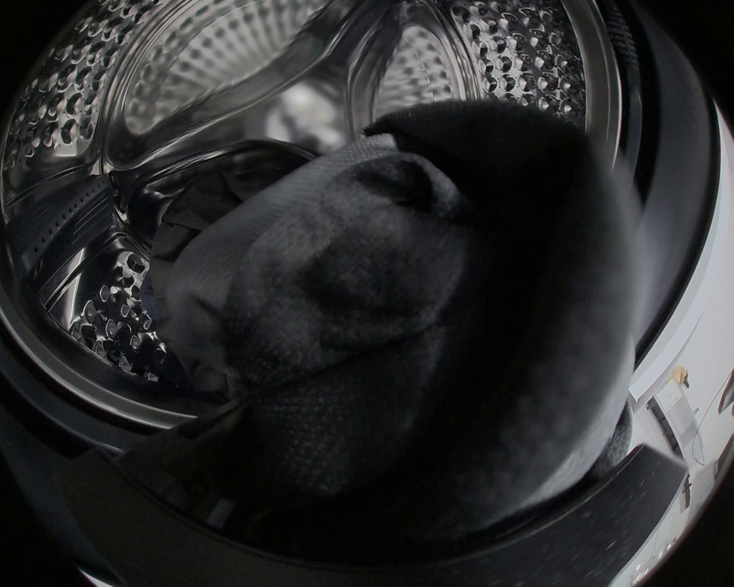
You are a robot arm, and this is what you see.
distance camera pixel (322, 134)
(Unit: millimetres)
167 mm.
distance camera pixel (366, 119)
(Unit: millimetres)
169 mm.
